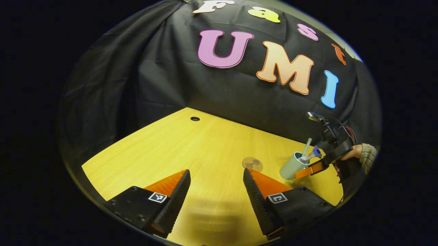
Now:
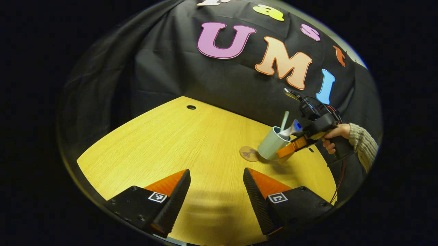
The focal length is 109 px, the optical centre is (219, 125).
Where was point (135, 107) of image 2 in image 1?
[141, 118]
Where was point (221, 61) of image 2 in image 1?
[222, 70]
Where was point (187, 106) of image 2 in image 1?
[190, 118]
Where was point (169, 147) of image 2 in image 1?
[172, 158]
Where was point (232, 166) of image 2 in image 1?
[234, 177]
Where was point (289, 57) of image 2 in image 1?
[290, 61]
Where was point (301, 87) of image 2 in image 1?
[306, 92]
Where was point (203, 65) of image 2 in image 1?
[205, 75]
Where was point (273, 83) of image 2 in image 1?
[276, 90]
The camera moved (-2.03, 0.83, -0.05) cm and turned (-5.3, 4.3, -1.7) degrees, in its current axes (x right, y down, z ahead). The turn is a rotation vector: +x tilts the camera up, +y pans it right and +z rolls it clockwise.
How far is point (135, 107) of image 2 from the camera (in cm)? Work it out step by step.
Match in image 1: (141, 118)
Lens distortion: too large to triangulate
Depth ≈ 59.0 cm
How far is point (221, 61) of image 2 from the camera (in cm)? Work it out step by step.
Match in image 1: (222, 70)
Lens distortion: too large to triangulate
Depth ≈ 49.0 cm
